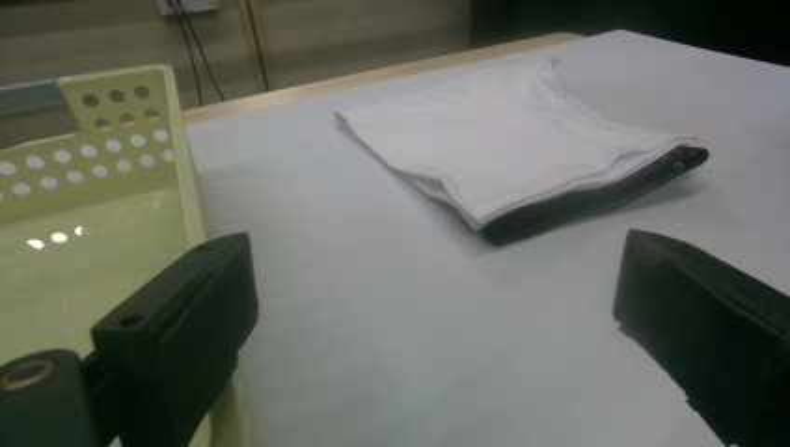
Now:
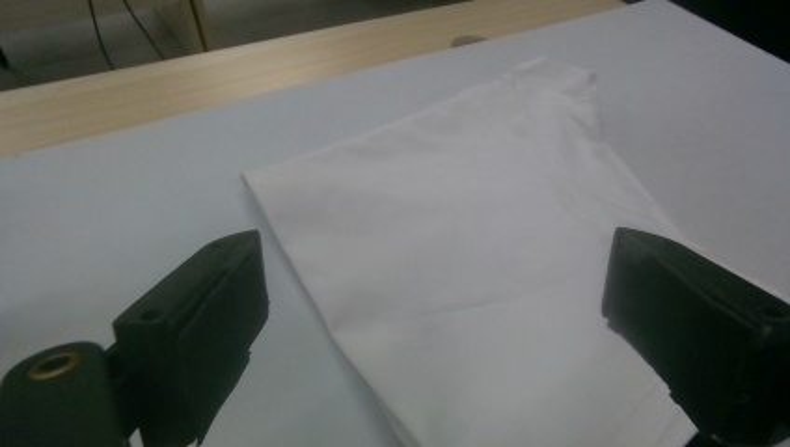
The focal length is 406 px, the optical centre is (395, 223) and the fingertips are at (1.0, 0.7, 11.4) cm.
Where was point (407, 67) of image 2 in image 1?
[430, 71]
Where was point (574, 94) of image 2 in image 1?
[541, 68]
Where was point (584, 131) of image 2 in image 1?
[549, 86]
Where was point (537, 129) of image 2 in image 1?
[517, 88]
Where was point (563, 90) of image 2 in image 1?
[533, 68]
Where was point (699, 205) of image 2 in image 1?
[637, 117]
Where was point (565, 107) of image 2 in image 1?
[535, 75]
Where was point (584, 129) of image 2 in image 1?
[549, 85]
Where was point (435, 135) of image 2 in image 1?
[451, 95]
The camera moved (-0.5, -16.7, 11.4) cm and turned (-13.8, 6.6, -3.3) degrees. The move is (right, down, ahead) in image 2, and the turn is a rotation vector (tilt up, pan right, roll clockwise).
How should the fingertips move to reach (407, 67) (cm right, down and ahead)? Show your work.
Match in image 1: (430, 71)
Lens distortion: small
With the camera's turn undone = (430, 71) rotated by (13.8, -6.6, 3.3) degrees = (397, -52)
Parallax in y = -52 - 67 = -119 px
Pixels from centre = -52 - 223 = -275 px
Depth = (focal length * move down - pixels from centre * move ahead) / parallax = (406 * (-16.7) - (-275) * 11.4) / (-119) = (-6780.2 - (-3135)) / (-119) = -3645.2 / (-119) = 30.6 cm
Right of the camera = (x - centre x) * depth / focal length = (407 - 395) * 30.6 / 406 = 0.9 cm
Down from the camera = (y - centre y) * depth / focal length = (67 - 223) * 30.6 / 406 = -11.8 cm
Offset = (right, down, depth) - fingertips = (0.9, -11.8, 30.6) - (1.0, 0.7, 11.4) = (-0.1, -12.5, 19.2) cm
Between the fingers? no
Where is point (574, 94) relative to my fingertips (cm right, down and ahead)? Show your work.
Match in image 1: (541, 68)
Lens distortion: small
With the camera's turn undone = (541, 68) rotated by (13.8, -6.6, 3.3) degrees = (517, -40)
Parallax in y = -40 - 94 = -134 px
Pixels from centre = -40 - 223 = -263 px
Depth = (focal length * move down - pixels from centre * move ahead) / parallax = (406 * (-16.7) - (-263) * 11.4) / (-134) = (-6780.2 - (-2998.2)) / (-134) = -3782 / (-134) = 28.2 cm
Right of the camera ≈ 12.6 cm
Down from the camera ≈ -9.1 cm
Offset = (right, down, depth) - fingertips = (12.6, -9.1, 28.2) - (1.0, 0.7, 11.4) = (11.6, -9.8, 16.8) cm
Between the fingers? no
